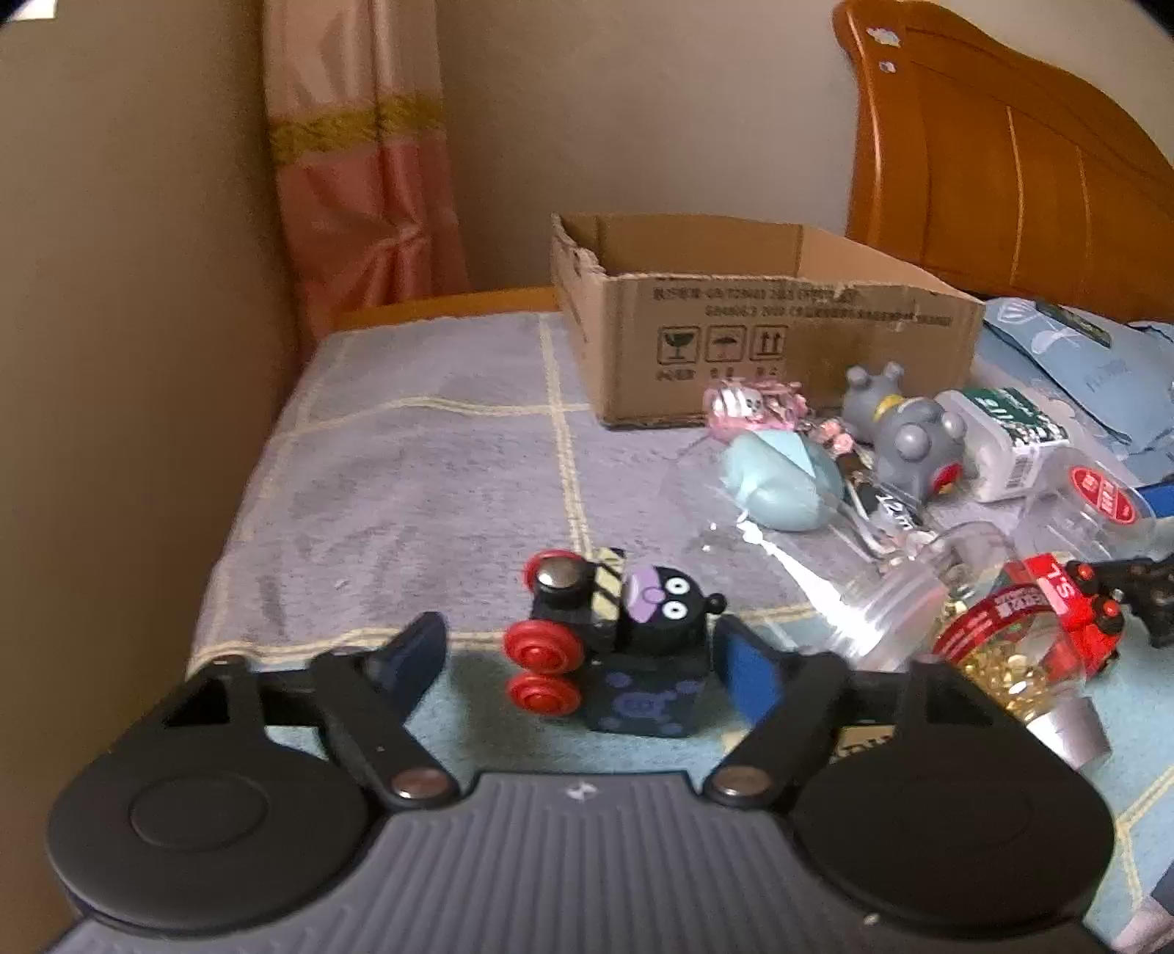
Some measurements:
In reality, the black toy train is 4 centimeters wide.
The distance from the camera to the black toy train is 12 centimeters.
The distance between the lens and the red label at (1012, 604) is 12 centimeters.
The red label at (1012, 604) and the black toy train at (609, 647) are 12 centimeters apart.
